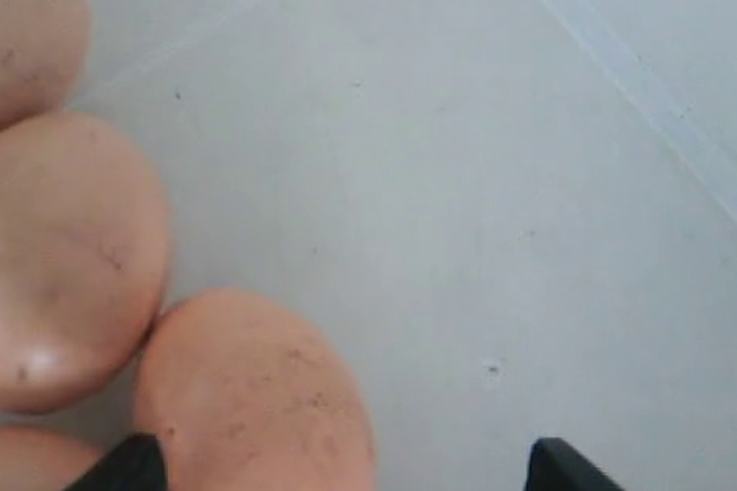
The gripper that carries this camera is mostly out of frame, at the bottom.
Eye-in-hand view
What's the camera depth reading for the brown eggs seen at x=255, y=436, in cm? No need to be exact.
About 12 centimeters

